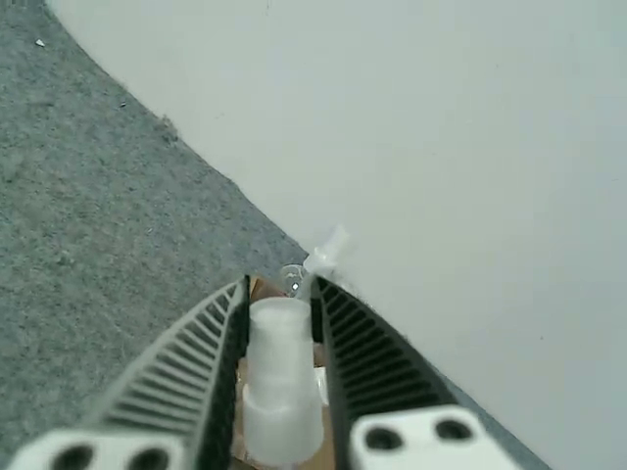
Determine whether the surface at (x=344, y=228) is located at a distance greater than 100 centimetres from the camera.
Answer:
no
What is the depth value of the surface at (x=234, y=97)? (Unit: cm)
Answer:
around 52.3 centimetres
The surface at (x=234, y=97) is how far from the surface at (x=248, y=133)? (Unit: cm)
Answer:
around 4.4 centimetres
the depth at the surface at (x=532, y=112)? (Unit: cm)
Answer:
around 41.9 centimetres
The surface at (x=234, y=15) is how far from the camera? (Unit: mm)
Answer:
around 482 millimetres
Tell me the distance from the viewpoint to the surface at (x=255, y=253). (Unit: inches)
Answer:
around 17.0 inches
